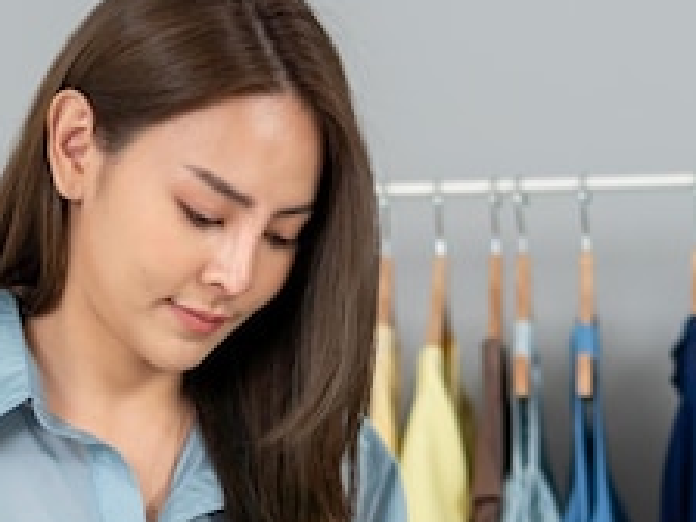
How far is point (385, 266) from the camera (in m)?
3.141
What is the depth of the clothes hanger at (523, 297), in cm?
300.7
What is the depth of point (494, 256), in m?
3.039
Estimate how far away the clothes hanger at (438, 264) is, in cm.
302.0
